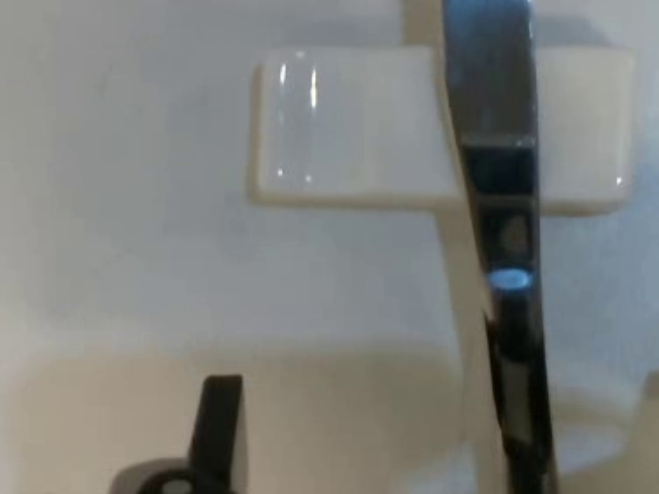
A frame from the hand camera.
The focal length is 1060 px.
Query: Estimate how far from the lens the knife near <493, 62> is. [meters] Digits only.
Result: 0.206
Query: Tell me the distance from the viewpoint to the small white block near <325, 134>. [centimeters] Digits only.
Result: 21.4
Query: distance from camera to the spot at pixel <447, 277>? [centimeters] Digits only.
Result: 22.3
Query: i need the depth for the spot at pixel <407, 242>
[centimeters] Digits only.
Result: 22.4
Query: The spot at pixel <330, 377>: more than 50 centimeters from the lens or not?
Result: no
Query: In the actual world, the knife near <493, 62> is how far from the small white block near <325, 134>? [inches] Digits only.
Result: 1.4
